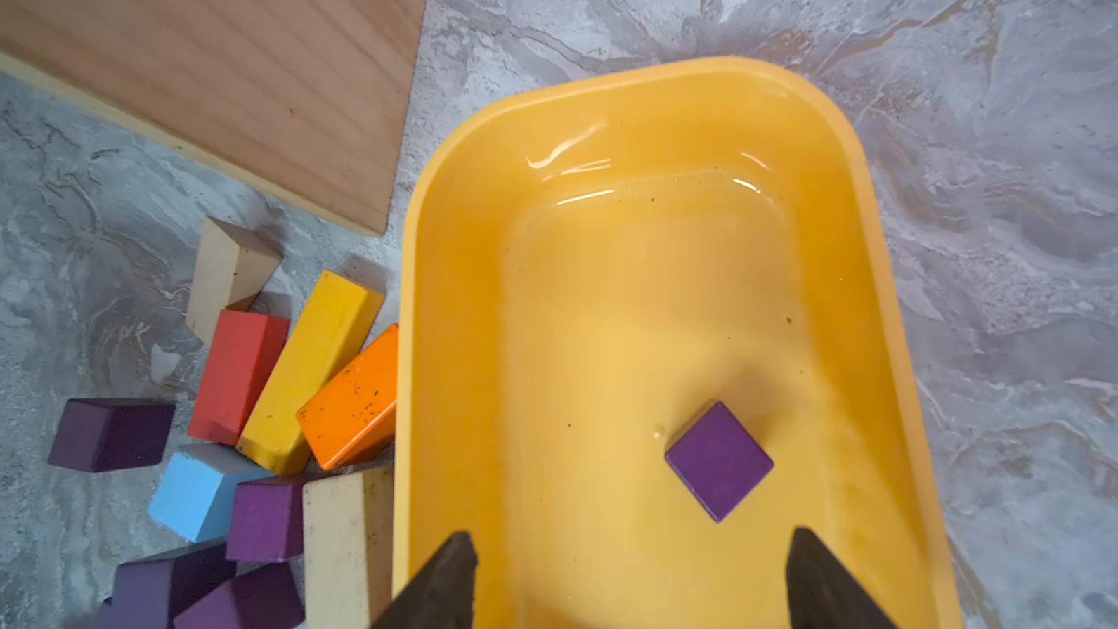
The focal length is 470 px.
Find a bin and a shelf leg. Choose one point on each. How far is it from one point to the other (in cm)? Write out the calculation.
Bin: pixel (459, 327), depth: about 18.9 cm
Shelf leg: pixel (203, 20), depth: about 16.1 cm
Difference across the image: about 12.6 cm
Depth difference = 18.9 - 16.1 = 2.8 cm
Distance = sqrt(difference across the image^2 + depth difference^2) = sqrt(12.6^2 + 2.8^2) = 12.9 cm
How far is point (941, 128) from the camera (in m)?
0.22
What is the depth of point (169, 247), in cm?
27.9
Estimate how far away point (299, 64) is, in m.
0.20
